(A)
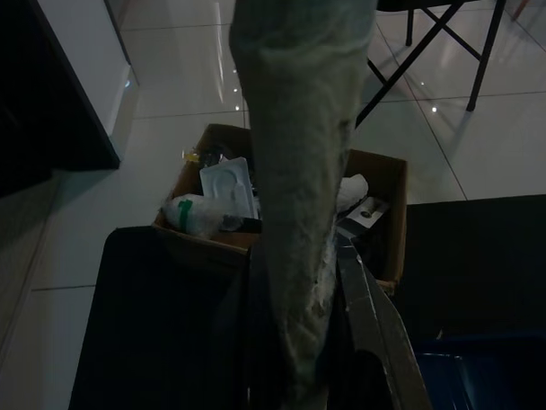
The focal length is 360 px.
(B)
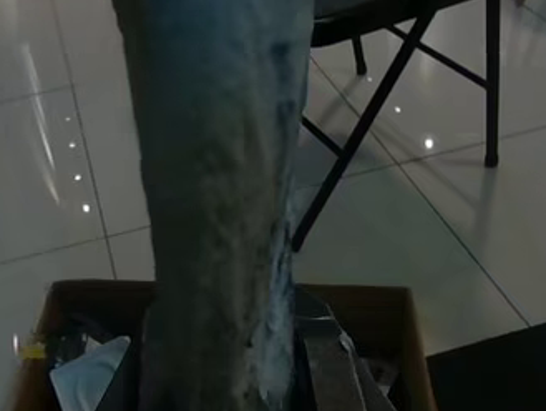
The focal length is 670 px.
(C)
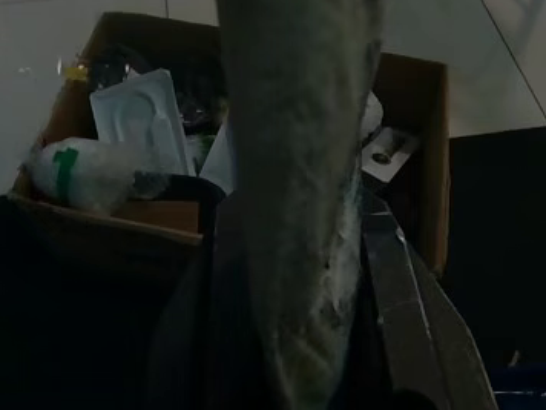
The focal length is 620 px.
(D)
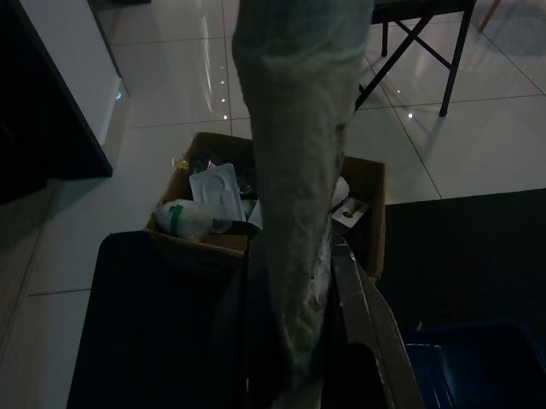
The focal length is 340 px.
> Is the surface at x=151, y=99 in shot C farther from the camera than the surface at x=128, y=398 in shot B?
Yes
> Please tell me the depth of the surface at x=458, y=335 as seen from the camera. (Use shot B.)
Roughly 90.7 cm
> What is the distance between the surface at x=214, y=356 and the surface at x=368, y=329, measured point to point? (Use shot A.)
Roughly 2.8 cm
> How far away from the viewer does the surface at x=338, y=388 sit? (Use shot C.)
Roughly 6.9 cm
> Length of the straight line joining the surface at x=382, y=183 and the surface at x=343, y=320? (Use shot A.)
Roughly 68.4 cm
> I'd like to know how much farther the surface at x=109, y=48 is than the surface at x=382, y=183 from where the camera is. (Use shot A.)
Roughly 19.6 cm
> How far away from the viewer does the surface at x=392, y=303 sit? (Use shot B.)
Roughly 74.1 cm
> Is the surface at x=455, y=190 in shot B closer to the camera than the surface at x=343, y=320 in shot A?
No
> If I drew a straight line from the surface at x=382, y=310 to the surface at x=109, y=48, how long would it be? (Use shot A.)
Roughly 104.6 cm
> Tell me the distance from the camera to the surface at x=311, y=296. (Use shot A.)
Roughly 6.2 cm
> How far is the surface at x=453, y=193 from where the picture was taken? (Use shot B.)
Roughly 112.3 cm
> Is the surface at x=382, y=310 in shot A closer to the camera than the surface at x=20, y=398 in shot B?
Yes
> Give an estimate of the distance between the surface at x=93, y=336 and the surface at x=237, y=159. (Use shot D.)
Roughly 46.1 cm
